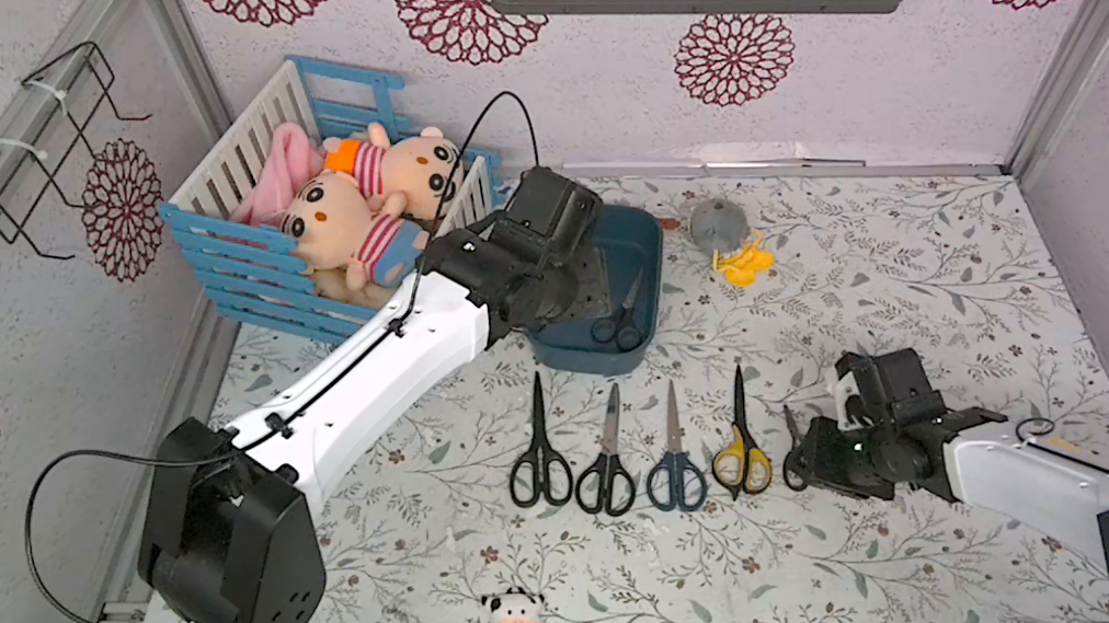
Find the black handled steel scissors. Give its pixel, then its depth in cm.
(607, 483), 92.5 cm
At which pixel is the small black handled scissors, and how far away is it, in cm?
(627, 336), 104.8 cm
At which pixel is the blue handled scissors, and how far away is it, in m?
(677, 479), 0.927 m
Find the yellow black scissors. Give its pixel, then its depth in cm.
(740, 464), 93.6 cm
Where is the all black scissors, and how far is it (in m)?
(540, 472), 0.930 m
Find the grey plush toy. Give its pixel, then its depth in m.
(719, 227), 1.095 m
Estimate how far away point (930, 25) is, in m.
1.124
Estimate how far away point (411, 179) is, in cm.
105.6
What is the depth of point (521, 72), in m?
1.163
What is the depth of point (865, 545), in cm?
88.5
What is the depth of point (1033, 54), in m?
1.153
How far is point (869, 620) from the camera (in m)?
0.837
